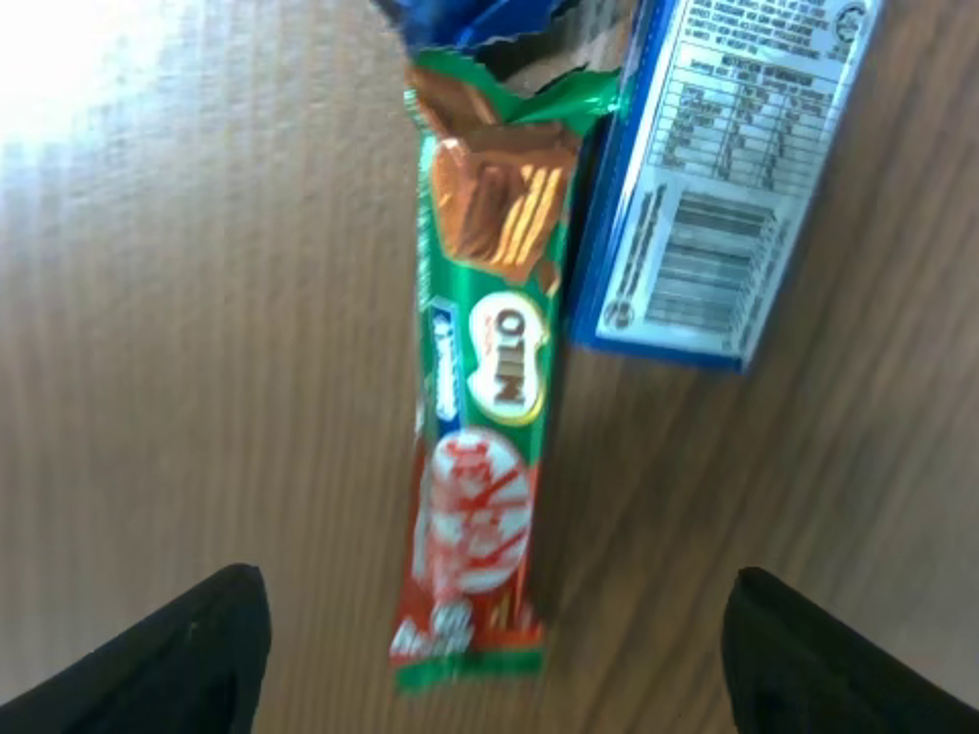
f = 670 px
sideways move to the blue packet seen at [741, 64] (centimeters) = 4.3 to the right
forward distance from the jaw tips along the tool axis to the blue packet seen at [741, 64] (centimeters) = 5.0
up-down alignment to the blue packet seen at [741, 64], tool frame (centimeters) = 6.9 up
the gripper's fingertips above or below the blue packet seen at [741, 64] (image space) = below
